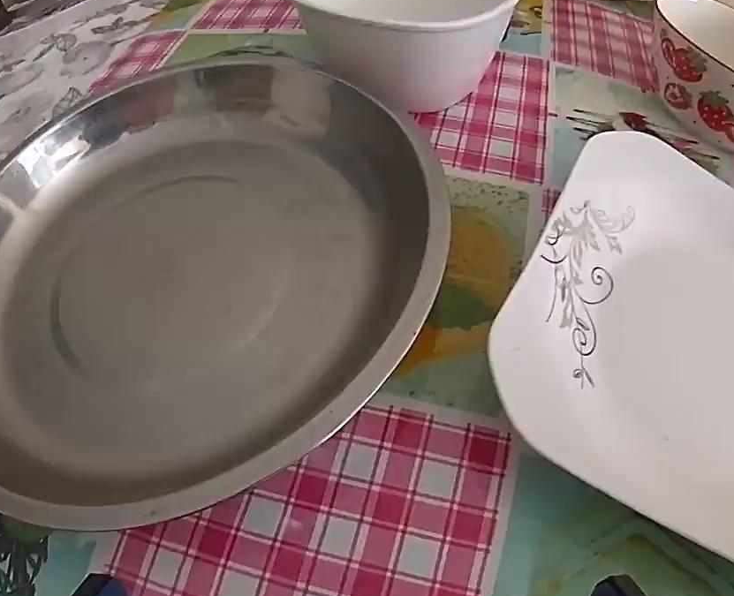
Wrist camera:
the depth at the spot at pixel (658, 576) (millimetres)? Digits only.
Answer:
146
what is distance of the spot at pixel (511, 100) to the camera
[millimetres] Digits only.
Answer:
285
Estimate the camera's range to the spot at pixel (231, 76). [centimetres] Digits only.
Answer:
26.1
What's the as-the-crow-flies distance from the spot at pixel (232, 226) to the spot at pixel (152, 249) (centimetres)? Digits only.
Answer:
3.8
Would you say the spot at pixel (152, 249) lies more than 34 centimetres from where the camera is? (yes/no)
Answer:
No
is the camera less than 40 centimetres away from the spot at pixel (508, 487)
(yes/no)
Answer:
Yes
